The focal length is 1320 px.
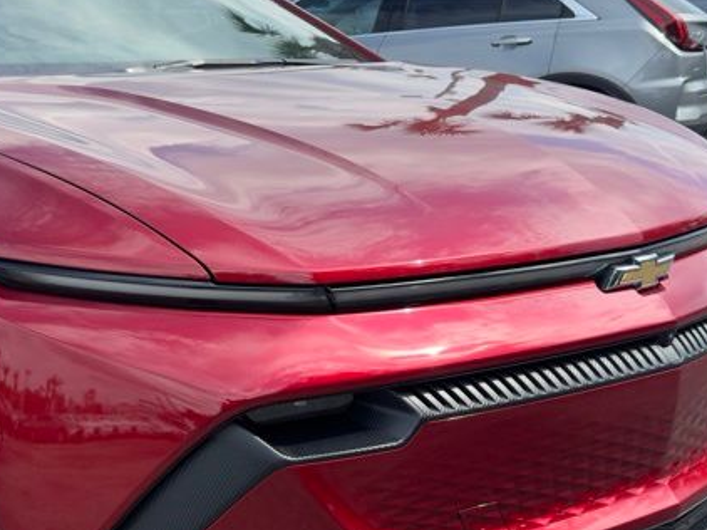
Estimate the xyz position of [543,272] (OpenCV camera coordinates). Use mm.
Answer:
(267, 12, 1941)

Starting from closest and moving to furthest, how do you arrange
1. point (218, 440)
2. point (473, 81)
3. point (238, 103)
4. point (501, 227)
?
point (218, 440) → point (501, 227) → point (238, 103) → point (473, 81)

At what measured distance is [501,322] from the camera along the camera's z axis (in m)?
1.85

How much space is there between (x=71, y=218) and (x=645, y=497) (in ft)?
3.20

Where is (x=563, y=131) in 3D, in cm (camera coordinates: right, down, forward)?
(37, -24, 247)

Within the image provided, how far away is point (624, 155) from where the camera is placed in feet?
7.89

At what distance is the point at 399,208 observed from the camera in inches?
76.1

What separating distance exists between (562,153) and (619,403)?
1.66 ft

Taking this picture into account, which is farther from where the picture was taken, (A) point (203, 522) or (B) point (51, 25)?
(B) point (51, 25)

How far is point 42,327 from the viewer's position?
67.8 inches

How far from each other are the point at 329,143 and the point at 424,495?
678 millimetres

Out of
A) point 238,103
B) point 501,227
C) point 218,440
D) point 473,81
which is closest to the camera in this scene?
point 218,440

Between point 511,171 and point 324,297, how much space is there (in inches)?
20.7

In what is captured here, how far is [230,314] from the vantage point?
1.70 m

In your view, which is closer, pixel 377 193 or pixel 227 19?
pixel 377 193

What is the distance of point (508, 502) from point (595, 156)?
2.33ft

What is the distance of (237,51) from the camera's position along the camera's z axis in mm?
3165

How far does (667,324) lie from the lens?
6.73 ft

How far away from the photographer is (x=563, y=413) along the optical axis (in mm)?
1895

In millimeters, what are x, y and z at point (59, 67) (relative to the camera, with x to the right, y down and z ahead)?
(-607, -409, 2699)

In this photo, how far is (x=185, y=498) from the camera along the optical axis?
166cm

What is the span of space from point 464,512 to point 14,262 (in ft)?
2.33

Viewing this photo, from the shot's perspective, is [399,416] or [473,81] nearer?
[399,416]
